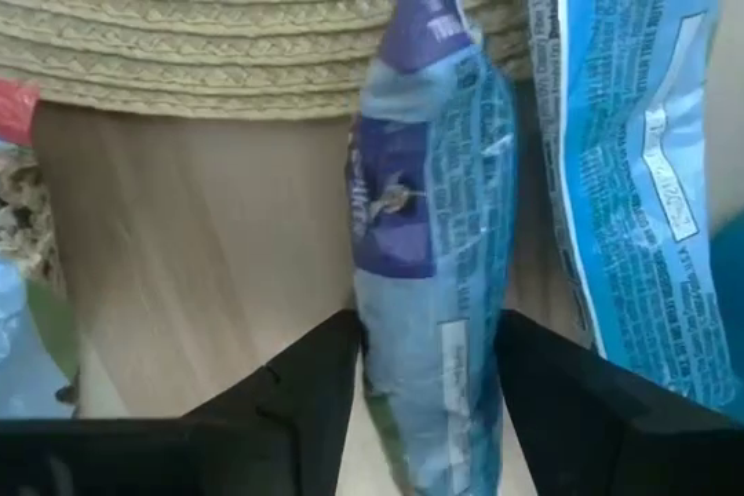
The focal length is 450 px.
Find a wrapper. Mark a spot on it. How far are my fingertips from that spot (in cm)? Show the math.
Where the fingertips would meet: pixel (427, 327), depth ≈ 10.9 cm
Wrapper: pixel (431, 343), depth ≈ 8.4 cm
Forward = object depth - fingertip depth = 8.4 - 10.9 = -2.5 cm
Right of the fingertips ≈ -0.2 cm
Down from the fingertips ≈ -0.1 cm
Distance = √(forward² + right² + down²) = √((-2.5)² + (-0.2)² + (-0.1)²) = 2.5 cm
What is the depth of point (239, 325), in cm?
9.2
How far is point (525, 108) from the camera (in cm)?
8.8
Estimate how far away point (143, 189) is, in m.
0.083
